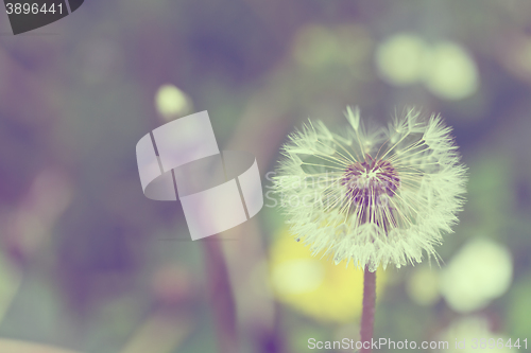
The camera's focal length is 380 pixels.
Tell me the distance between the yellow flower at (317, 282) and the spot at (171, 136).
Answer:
60 millimetres
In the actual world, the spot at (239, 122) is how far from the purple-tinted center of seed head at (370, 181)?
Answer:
41 millimetres
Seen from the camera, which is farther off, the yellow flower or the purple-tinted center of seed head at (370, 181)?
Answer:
the yellow flower
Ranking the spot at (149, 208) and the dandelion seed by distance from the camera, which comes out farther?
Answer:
the spot at (149, 208)
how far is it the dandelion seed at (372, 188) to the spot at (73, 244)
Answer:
89 millimetres
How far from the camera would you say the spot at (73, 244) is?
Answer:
117 millimetres
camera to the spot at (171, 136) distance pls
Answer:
109 millimetres
